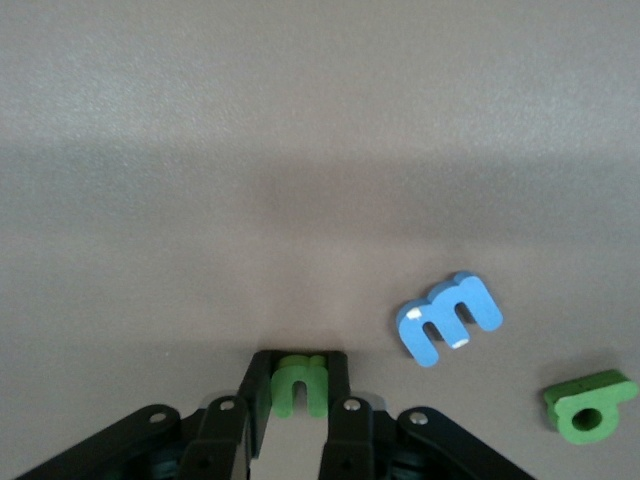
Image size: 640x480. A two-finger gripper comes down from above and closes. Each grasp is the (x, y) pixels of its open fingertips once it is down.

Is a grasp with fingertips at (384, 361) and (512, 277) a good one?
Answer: Yes

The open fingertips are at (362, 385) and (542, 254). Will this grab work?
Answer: Yes

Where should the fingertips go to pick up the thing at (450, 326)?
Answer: [[413, 268], [473, 361]]

